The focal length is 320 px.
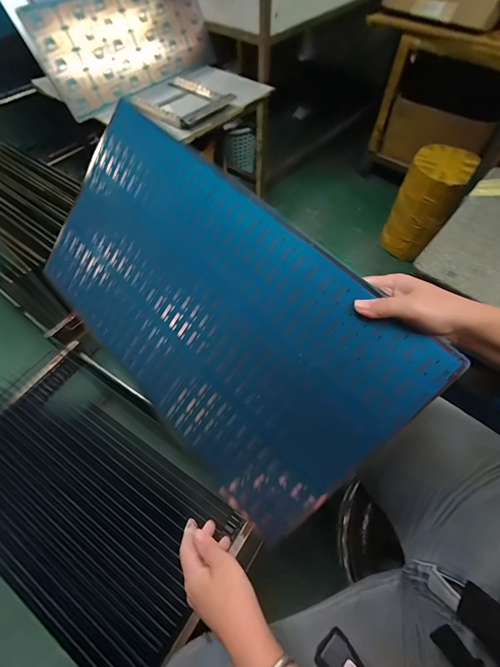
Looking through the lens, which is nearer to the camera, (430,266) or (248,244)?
(248,244)

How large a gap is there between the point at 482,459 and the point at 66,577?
2.086 feet

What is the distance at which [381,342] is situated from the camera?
345 mm

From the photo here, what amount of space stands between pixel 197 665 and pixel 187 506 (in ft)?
0.64

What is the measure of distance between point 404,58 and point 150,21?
0.84 metres

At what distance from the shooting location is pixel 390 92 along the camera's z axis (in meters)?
1.16

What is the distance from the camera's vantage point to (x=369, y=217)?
151.3cm

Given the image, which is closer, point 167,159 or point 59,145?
point 167,159

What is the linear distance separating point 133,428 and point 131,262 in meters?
0.33

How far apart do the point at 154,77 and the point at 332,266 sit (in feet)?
3.20

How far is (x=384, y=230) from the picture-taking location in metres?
1.21

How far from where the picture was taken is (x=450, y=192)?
40.64 inches

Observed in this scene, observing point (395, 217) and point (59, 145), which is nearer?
point (395, 217)

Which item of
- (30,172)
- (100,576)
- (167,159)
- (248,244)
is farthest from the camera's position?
(30,172)

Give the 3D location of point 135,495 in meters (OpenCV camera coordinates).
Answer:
(-0.201, 0.283, 0.566)

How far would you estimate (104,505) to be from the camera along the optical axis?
0.56 metres

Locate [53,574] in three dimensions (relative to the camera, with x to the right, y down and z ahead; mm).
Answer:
(-308, 379, 508)

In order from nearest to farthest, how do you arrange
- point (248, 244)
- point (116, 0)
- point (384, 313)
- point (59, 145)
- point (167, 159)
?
1. point (384, 313)
2. point (248, 244)
3. point (167, 159)
4. point (116, 0)
5. point (59, 145)

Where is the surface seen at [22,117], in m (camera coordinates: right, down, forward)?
(-0.960, -0.914, 1.369)

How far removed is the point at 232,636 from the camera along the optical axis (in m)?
0.30

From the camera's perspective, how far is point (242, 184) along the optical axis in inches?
50.40

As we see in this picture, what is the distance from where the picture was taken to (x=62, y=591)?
497mm

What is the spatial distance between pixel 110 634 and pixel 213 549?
0.908 feet
